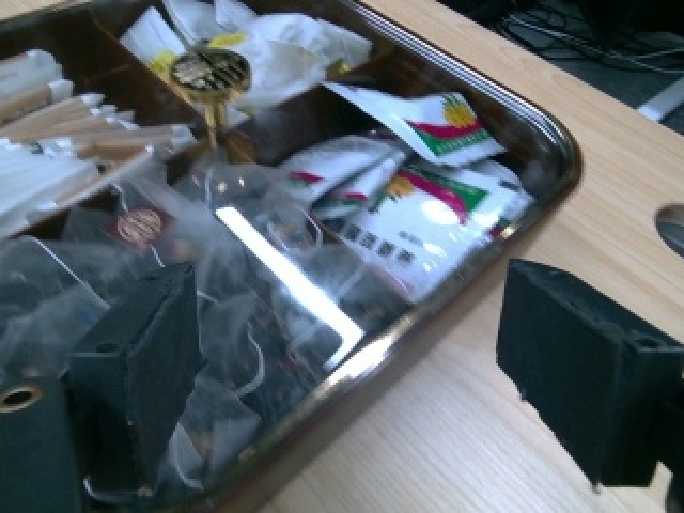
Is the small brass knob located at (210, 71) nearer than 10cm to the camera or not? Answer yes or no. No.
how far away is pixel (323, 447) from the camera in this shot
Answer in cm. 18.5
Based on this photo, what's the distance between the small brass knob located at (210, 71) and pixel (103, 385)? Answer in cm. 15.2
